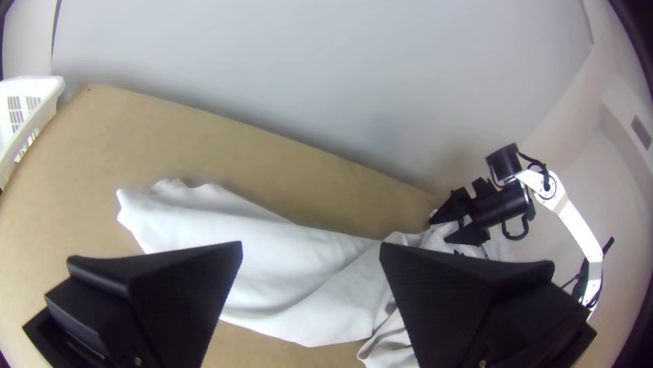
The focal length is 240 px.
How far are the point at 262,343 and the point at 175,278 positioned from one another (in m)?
0.202

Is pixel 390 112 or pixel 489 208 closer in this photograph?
pixel 489 208

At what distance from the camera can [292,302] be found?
248 mm

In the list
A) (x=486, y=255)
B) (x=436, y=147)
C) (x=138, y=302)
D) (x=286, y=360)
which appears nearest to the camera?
(x=138, y=302)

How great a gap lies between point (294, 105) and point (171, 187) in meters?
0.423

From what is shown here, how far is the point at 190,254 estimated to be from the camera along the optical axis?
0.067 meters

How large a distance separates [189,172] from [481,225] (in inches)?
19.41

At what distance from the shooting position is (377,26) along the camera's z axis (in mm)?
435

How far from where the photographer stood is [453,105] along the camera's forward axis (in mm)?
607

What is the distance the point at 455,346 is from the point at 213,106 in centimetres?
64.5

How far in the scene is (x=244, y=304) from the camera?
222 mm

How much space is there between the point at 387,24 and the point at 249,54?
331 millimetres

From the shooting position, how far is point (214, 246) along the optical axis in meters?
0.084

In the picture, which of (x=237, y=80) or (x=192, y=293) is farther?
(x=237, y=80)

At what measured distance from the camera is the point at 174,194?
242mm

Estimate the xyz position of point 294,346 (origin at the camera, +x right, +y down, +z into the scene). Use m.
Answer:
(-0.017, 0.173, 0.215)

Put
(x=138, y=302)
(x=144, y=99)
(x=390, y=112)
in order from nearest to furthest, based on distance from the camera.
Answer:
(x=138, y=302) → (x=144, y=99) → (x=390, y=112)

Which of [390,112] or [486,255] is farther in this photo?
[390,112]

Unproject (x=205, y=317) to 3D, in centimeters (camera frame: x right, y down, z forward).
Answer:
(-3.7, 4.6, 6.9)

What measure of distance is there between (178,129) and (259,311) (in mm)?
294

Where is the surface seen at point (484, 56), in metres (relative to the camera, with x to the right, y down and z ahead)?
(0.515, -0.390, 0.465)

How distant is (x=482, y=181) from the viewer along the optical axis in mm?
372

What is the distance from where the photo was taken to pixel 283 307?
23.9 cm
